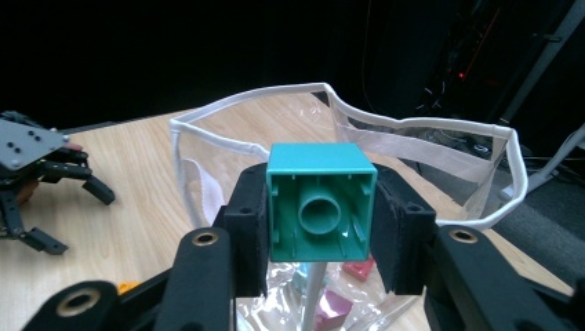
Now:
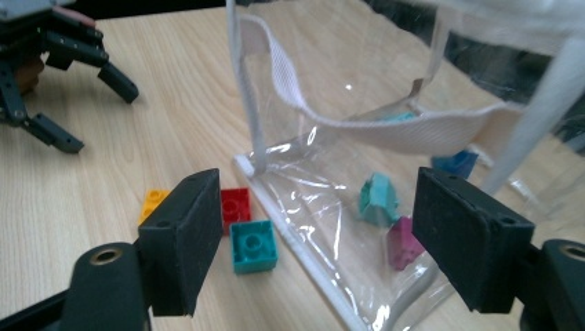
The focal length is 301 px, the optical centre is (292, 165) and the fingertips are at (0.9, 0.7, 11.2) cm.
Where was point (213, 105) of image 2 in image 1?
[177, 201]
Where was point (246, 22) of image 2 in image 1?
[186, 161]
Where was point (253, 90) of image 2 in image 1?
[194, 206]
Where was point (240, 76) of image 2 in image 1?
[185, 197]
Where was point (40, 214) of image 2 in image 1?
[28, 311]
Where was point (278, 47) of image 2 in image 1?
[207, 180]
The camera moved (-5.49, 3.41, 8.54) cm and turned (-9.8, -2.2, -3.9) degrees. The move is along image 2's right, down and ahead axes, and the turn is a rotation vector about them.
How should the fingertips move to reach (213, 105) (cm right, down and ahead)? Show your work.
Match in image 1: (177, 201)
Lens distortion: small
Corrected for the turn = (177, 201) rotated by (9.8, 2.2, 3.9) degrees = (190, 142)
Parallax in y = 142 - 105 = 37 px
Pixels from centre = 142 - 165 = -23 px
Depth = (focal length * move down - pixels from centre * move ahead) / parallax = (301 * 3.41 - (-23) * 8.54) / 37 = (1026.41 - (-196.42)) / 37 = 1222.83 / 37 = 33.0 cm
Right of the camera = (x - centre x) * depth / focal length = (213 - 292) * 33.0 / 301 = -8.7 cm
Down from the camera = (y - centre y) * depth / focal length = (105 - 165) * 33.0 / 301 = -6.6 cm
Offset = (right, down, depth) - fingertips = (-8.7, -6.6, 33.0) - (0.9, 0.7, 11.2) = (-9.6, -7.3, 21.8) cm
Between the fingers? no
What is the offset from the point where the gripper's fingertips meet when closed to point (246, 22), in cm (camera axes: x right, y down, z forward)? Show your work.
Match in image 1: (186, 161)
Lens distortion: small
Corrected for the turn = (186, 161) rotated by (9.8, 2.2, 3.9) degrees = (199, 102)
Parallax in y = 102 - 22 = 80 px
Pixels from centre = 102 - 165 = -63 px
Depth = (focal length * move down - pixels from centre * move ahead) / parallax = (301 * 3.41 - (-63) * 8.54) / 80 = (1026.41 - (-538.02)) / 80 = 1564.43 / 80 = 19.6 cm
Right of the camera = (x - centre x) * depth / focal length = (246 - 292) * 19.6 / 301 = -3.0 cm
Down from the camera = (y - centre y) * depth / focal length = (22 - 165) * 19.6 / 301 = -9.3 cm
Offset = (right, down, depth) - fingertips = (-3.0, -9.3, 19.6) - (0.9, 0.7, 11.2) = (-3.9, -10.0, 8.4) cm
Between the fingers? no
